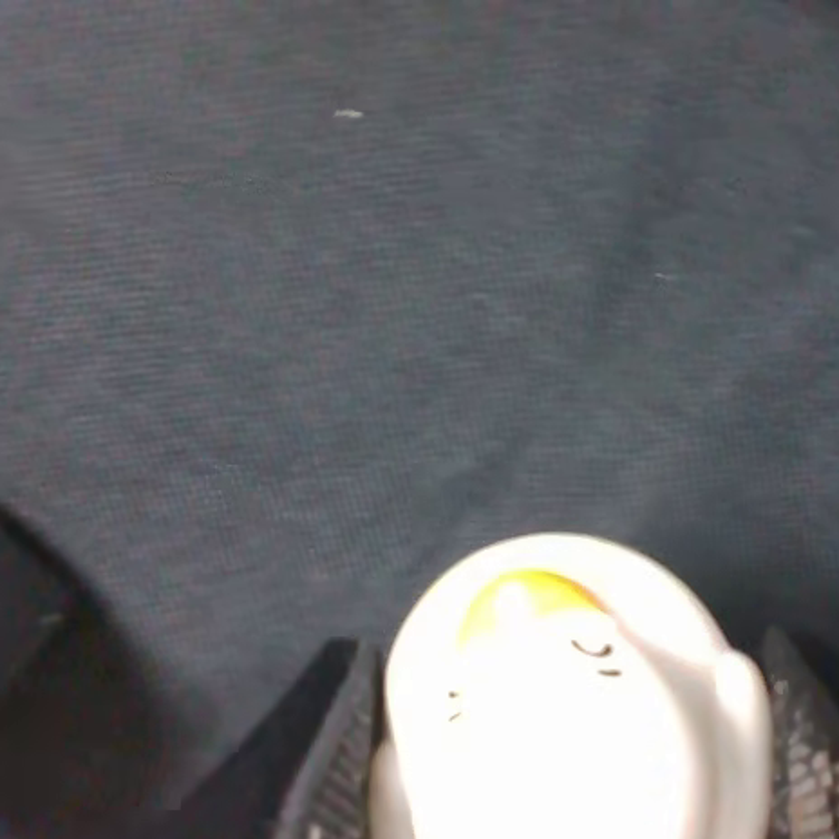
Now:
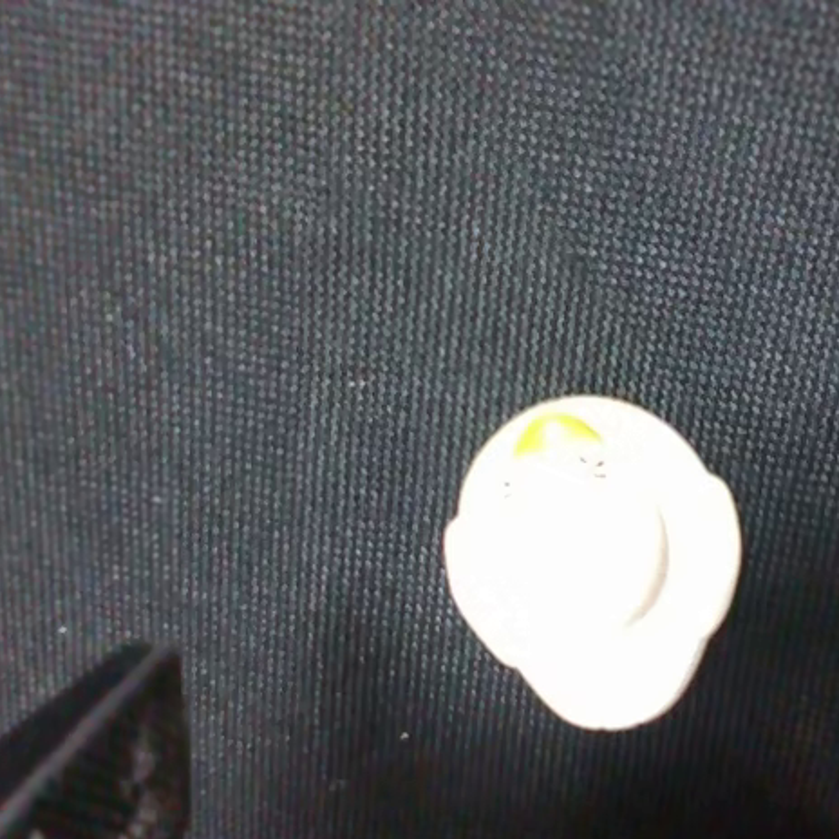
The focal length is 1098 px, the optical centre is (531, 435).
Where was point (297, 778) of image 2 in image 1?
out of view
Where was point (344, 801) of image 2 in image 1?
out of view
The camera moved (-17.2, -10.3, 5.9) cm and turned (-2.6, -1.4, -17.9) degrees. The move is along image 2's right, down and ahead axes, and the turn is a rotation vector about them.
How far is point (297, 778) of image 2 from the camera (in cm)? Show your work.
In image 1: out of view, so can't triangulate
Depth by eye ~ 20.3 cm
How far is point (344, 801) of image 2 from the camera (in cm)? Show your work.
In image 1: out of view, so can't triangulate
Depth by eye ~ 20.4 cm
